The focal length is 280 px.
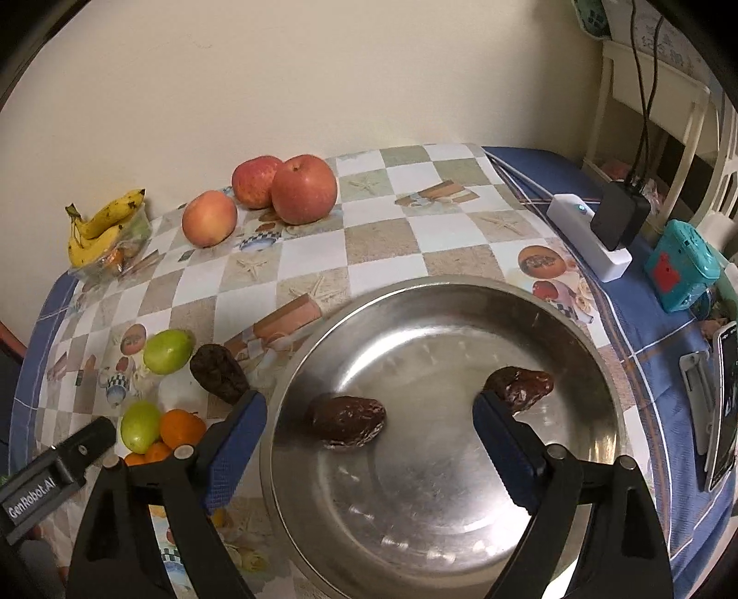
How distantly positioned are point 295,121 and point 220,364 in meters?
0.352

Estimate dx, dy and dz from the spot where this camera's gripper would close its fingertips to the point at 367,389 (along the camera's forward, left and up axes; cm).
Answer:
(6.3, 0.1, -1.3)

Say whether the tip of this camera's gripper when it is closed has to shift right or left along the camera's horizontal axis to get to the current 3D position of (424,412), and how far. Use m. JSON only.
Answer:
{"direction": "right", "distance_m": 0.037}

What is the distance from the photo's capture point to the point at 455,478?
0.153 meters

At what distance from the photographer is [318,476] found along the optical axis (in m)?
0.159

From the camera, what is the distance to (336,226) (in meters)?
0.288

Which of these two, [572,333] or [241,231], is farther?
[241,231]

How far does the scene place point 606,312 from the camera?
0.622 feet

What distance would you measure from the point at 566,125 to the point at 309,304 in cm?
54.3

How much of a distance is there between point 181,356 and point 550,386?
11.37 inches

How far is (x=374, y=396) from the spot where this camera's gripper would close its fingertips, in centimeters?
6.3

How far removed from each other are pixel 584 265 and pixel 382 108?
1.119 ft

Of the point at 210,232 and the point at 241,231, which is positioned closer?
the point at 210,232

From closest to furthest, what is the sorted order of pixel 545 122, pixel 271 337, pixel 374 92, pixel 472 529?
pixel 472 529, pixel 271 337, pixel 374 92, pixel 545 122

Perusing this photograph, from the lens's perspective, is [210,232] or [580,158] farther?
[580,158]

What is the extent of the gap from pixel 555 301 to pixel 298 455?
0.761 ft

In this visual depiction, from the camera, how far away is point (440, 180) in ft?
1.063

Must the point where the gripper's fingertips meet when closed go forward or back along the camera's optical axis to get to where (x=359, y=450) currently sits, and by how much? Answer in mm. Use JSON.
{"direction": "forward", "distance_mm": 41}

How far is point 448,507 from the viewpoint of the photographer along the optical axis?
0.143m

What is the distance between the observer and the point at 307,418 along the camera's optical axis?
0.173 metres

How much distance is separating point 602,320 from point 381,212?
0.250 m

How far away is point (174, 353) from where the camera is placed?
200 millimetres

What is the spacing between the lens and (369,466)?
16.4 centimetres

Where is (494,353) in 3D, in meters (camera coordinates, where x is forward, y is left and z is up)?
(0.193, -0.093, -0.027)

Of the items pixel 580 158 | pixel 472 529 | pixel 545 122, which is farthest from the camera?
pixel 580 158

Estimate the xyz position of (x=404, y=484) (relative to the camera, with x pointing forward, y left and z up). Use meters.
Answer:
(0.155, -0.023, -0.106)

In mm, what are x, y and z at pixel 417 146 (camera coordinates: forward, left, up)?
(367, -75, 258)
